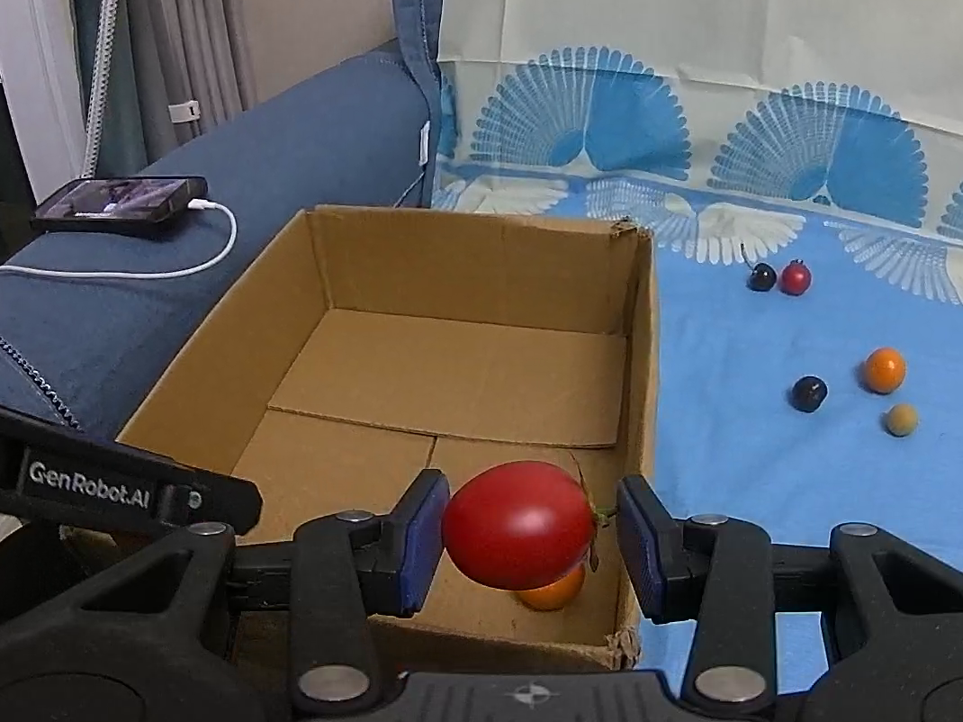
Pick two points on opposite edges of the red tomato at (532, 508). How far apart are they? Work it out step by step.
Real span ≈ 2.9 cm
Endpoints: (494, 589), (553, 464)
Apparent span = sqrt((553 - 494)^2 + (589 - 464)^2) = 138 px
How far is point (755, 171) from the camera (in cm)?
76.3
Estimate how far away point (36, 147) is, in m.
0.95
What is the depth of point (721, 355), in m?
0.58
